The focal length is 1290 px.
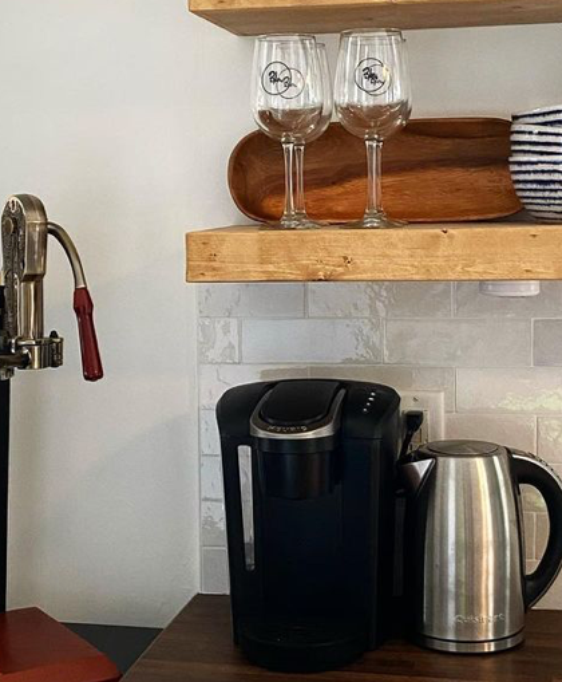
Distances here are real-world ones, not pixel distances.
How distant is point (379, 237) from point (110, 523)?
677mm

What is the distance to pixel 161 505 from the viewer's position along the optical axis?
194 cm

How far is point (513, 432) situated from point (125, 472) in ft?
1.90

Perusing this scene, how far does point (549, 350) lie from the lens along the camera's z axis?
1.79 m

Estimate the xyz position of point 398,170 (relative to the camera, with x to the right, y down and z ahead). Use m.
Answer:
(0.16, -0.24, 1.79)

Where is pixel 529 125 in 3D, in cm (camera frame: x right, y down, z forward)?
(31, -27, 158)

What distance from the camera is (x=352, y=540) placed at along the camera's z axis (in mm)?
1591

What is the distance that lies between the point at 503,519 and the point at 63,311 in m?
0.73

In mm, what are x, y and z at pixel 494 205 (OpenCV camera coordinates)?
(293, -186, 1770)

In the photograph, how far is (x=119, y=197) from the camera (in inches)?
75.1

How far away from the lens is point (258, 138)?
5.95ft

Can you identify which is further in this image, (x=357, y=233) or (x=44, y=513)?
(x=44, y=513)

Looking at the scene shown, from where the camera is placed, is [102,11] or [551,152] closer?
[551,152]

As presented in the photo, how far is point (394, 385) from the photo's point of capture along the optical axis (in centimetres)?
184

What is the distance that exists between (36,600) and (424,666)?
685 mm

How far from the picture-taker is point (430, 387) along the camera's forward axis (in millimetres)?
1831

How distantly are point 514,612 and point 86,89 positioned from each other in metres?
0.96

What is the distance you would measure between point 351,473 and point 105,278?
0.55 m

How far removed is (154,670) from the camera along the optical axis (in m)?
1.61

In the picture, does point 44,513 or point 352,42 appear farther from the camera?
point 44,513

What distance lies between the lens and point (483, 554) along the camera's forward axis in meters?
1.62
